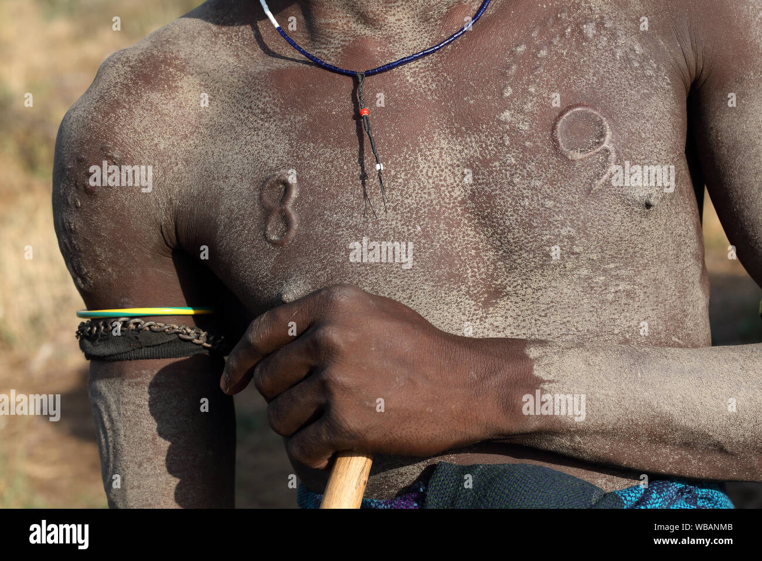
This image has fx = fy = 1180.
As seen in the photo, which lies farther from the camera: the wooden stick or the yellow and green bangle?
yellow and green bangle
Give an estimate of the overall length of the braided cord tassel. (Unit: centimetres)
8.4
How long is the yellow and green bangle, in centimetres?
9.0
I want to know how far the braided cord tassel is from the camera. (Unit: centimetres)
70.9
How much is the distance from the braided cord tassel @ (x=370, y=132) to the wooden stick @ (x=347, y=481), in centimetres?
20.8
